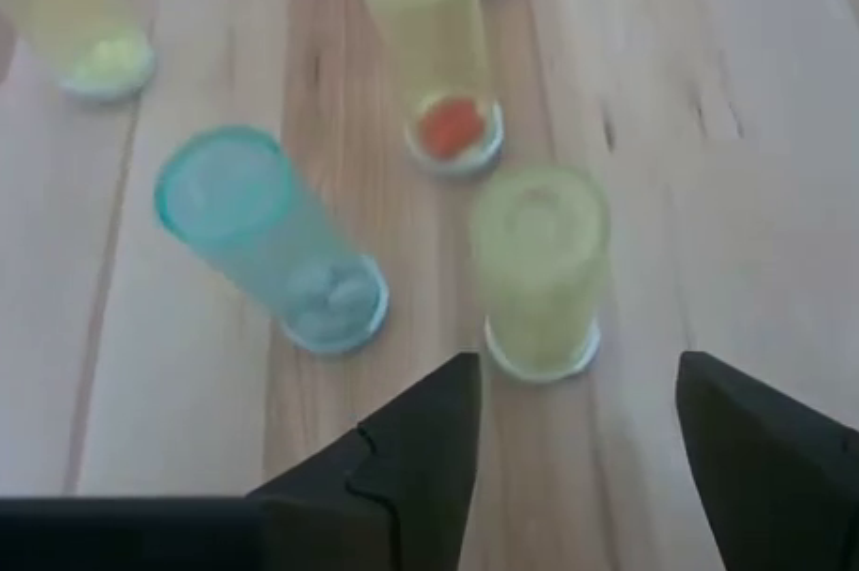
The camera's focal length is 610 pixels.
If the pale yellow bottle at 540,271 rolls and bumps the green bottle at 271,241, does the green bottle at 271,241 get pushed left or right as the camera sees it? Left.
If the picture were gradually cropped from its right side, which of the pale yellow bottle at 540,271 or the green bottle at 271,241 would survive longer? The green bottle.
